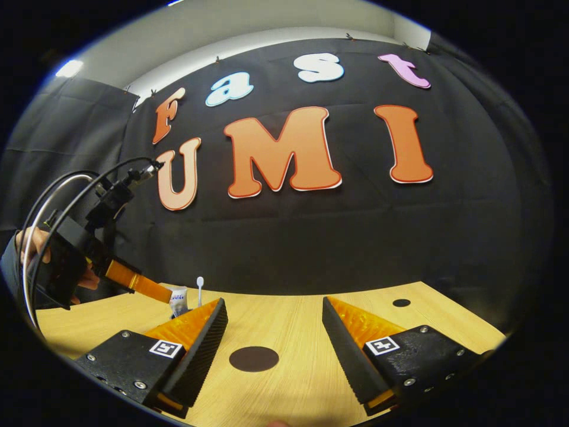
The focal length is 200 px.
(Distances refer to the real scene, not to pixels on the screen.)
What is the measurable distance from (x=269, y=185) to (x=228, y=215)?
185 mm

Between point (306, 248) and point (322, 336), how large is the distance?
30.6 centimetres

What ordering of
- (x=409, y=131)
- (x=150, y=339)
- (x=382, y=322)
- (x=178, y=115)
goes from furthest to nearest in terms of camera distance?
(x=178, y=115) > (x=409, y=131) > (x=382, y=322) > (x=150, y=339)

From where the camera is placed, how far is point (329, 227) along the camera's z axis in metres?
0.551

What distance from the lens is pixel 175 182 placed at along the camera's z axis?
0.699 m

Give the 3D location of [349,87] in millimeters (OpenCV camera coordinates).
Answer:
(243, -515, 508)

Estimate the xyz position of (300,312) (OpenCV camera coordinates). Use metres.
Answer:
(0.051, 0.320, 0.472)

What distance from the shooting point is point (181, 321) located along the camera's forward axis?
0.298 ft

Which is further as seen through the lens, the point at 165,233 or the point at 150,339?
the point at 165,233

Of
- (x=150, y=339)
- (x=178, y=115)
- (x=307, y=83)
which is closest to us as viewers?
(x=150, y=339)

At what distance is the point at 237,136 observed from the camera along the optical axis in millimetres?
598

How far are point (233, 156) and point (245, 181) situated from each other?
0.373 ft

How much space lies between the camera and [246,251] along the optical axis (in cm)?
62.3

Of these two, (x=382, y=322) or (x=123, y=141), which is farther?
(x=123, y=141)

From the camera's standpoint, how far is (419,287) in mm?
460

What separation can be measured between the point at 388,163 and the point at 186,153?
29.38 inches

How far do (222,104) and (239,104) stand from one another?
0.283 feet

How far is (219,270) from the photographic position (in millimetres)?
655

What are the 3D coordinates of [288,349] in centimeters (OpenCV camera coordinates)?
(1.5, 31.6, 29.4)

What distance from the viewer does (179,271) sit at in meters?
0.708

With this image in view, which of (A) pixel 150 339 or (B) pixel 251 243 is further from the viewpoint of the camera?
(B) pixel 251 243

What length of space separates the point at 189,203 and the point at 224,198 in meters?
0.170

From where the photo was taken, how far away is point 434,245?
0.469 m
